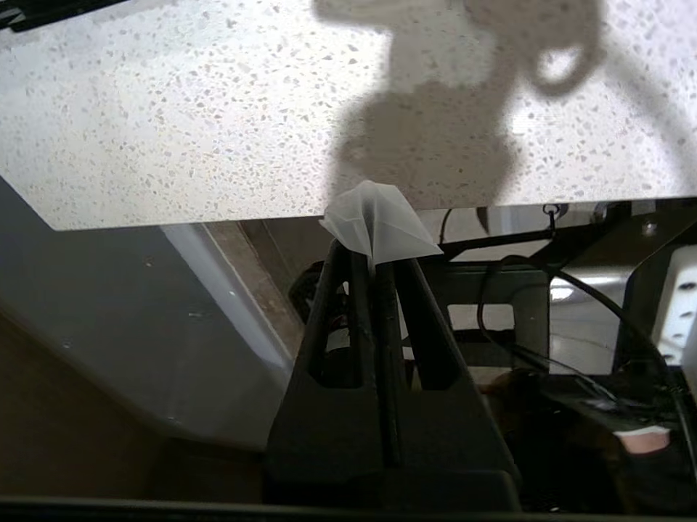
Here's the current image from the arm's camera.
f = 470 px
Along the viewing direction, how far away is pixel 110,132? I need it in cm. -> 31.4 cm.
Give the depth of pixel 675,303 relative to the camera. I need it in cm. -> 34.6 cm.
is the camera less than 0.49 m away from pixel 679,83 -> Yep.
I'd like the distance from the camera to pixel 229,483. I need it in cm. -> 167.8 cm.
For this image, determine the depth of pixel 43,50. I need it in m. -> 0.276 m.
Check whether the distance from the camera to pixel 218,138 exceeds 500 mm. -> Nope.
